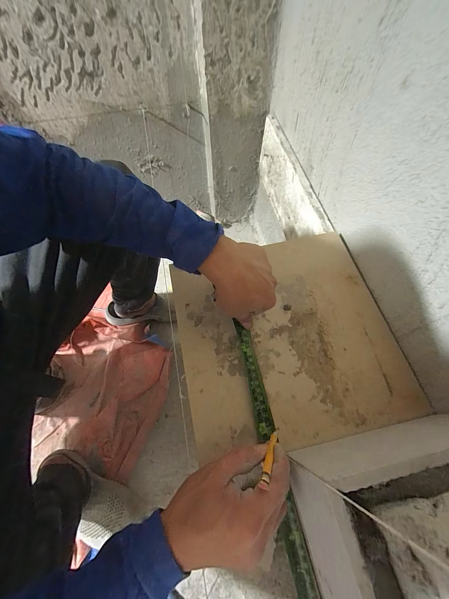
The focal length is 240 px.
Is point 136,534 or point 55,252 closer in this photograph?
point 136,534

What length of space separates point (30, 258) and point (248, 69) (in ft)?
1.900

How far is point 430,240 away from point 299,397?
0.236m

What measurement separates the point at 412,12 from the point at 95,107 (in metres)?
0.639

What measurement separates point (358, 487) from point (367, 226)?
13.01 inches

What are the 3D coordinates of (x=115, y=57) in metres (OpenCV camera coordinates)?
(-0.233, -0.518, 0.520)

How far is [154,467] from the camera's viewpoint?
60.9cm

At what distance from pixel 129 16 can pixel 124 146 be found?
263 mm

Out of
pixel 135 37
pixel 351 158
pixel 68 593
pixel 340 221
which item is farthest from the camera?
pixel 135 37

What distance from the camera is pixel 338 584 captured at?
0.604 feet

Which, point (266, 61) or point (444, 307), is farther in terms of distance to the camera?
point (266, 61)

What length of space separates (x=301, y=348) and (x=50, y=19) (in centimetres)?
74.6

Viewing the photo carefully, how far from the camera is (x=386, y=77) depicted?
293mm

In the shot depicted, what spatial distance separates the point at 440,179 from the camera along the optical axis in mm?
246

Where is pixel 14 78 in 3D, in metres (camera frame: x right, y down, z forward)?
(-0.451, -0.475, 0.522)

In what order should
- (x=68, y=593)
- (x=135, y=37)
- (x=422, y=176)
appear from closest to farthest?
(x=68, y=593) → (x=422, y=176) → (x=135, y=37)

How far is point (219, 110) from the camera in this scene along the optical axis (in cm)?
59.2

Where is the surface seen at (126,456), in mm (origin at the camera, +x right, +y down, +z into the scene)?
(-249, 397, 617)

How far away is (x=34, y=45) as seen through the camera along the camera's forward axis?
0.482m

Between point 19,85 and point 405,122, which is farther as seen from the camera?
point 19,85

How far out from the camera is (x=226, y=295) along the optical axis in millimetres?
270

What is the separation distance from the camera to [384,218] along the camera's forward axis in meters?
0.327

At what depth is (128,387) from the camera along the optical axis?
69.6 cm
